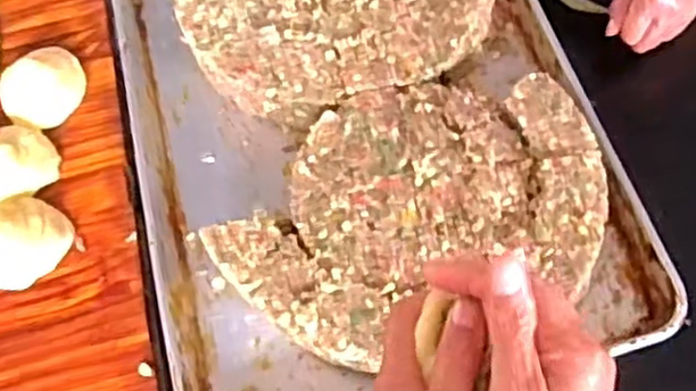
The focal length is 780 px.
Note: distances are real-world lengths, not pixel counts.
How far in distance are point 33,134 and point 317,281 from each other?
12.24 inches

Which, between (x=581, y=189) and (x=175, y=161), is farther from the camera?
(x=175, y=161)

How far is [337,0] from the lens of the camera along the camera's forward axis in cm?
74.8

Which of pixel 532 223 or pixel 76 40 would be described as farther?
pixel 76 40

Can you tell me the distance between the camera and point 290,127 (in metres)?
0.754

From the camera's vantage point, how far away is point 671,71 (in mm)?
767

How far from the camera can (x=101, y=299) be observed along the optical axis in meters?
0.662

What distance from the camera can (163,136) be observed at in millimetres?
759

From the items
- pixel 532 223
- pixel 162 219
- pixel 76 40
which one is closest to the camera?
pixel 532 223

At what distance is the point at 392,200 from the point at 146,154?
0.237m

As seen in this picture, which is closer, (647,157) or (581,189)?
(581,189)

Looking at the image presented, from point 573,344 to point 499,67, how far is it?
46.6cm

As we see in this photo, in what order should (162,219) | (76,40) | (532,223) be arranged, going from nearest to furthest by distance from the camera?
(532,223)
(162,219)
(76,40)

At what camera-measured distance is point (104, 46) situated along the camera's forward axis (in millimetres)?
776

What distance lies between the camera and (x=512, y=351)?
34.6 cm

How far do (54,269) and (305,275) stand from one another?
0.222 metres

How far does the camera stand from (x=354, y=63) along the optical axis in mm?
717

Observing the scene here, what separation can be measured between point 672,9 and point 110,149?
54.0 centimetres

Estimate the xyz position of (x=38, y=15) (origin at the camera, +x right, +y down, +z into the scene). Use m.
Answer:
(-0.320, -0.187, 0.804)

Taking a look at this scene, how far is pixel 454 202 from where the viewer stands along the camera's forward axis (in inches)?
25.49

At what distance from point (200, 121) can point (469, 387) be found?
0.479 m

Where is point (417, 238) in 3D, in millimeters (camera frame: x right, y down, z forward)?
(57, 34, 633)

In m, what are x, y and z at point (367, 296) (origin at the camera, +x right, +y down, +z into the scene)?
(0.016, 0.079, 0.614)
